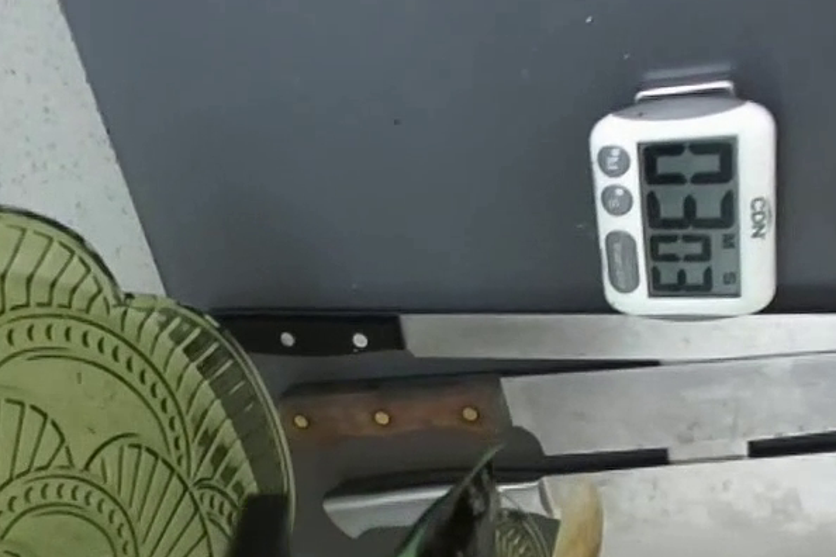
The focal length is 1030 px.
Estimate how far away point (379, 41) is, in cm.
40.2
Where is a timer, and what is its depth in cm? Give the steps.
Location: (681, 148)
Edge pixels: (680, 83), (689, 316)
Apparent span = √((689 - 680)² + (316 - 83)²) = 233 px
Actual span ≈ 8.5 cm
Distance = focal length · actual span / apparent span = 1030 · 8.5 / 233 = 37.6 cm
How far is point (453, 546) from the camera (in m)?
0.211
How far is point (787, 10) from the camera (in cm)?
34.6
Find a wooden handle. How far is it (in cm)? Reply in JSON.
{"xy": [451, 404], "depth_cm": 46.8}
